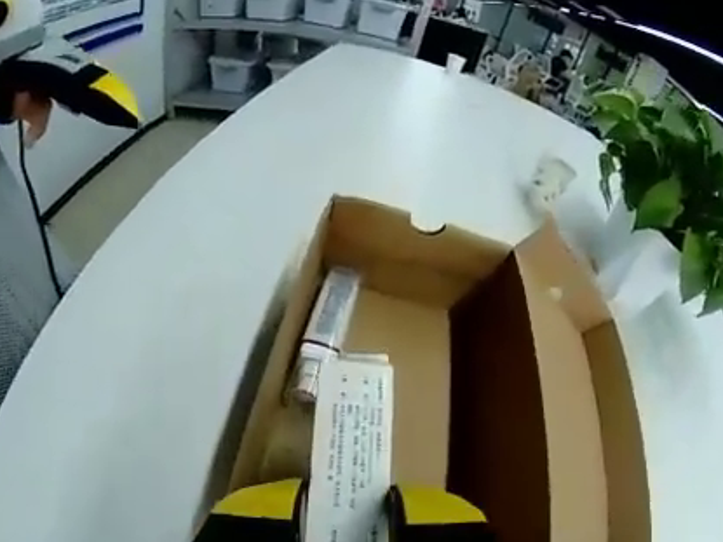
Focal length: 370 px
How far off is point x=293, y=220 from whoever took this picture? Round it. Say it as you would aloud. Thirty-eight centimetres
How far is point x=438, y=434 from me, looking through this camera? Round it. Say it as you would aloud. Twenty-five centimetres
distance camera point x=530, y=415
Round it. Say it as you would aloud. Nineteen centimetres
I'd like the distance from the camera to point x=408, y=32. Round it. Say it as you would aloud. One hundred eighty-nine centimetres
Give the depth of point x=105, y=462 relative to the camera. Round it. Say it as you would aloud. Seventeen centimetres
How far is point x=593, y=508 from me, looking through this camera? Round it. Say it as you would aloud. Twenty centimetres
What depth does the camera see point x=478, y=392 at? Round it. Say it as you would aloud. Twenty-six centimetres
